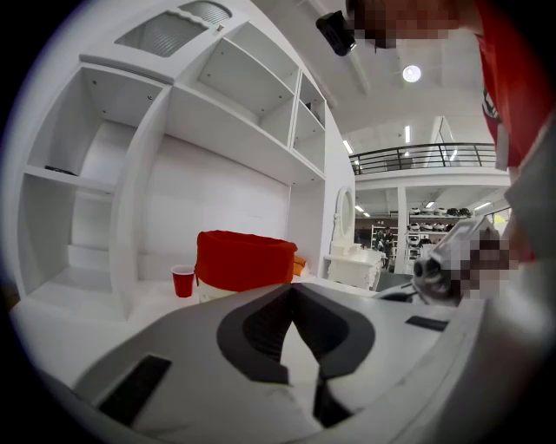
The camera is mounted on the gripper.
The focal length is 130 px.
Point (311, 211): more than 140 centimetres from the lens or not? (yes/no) No.
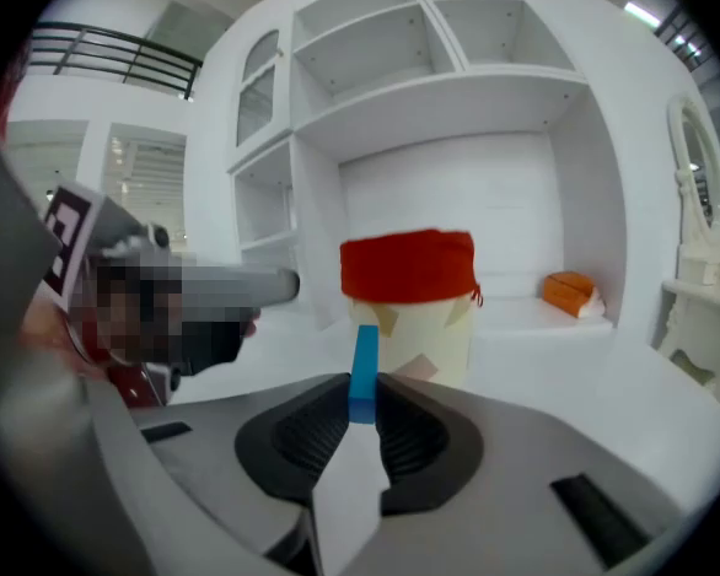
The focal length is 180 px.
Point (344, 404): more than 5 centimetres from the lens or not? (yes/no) Yes.
